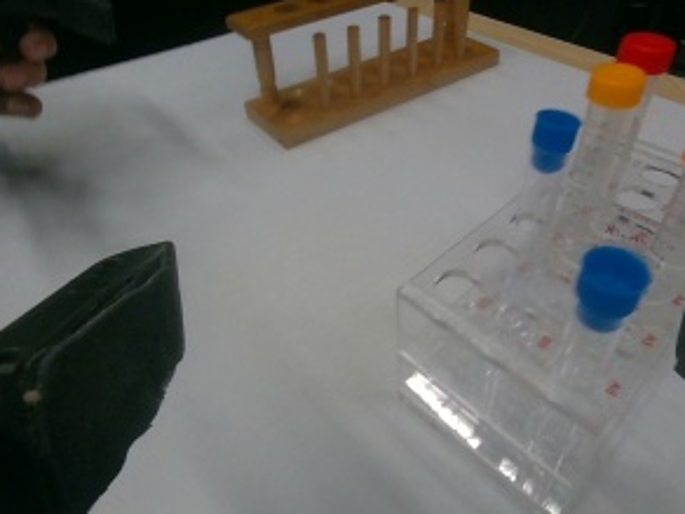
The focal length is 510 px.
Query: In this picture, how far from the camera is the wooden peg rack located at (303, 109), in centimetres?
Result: 41.1 cm
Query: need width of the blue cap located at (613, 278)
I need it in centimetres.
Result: 1.5 cm
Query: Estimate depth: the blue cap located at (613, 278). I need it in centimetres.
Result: 12.5 cm
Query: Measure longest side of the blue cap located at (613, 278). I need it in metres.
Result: 0.021 m
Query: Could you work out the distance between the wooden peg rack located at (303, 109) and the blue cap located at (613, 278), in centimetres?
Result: 32.7 cm
